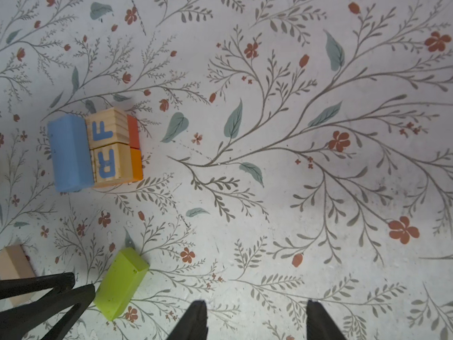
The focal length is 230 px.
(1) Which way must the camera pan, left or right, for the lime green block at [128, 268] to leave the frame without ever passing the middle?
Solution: Right
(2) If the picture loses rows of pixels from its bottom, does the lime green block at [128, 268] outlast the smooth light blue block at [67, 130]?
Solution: No
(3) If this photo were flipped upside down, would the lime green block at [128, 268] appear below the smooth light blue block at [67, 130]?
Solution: No
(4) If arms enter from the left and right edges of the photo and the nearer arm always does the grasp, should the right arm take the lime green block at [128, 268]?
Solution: No
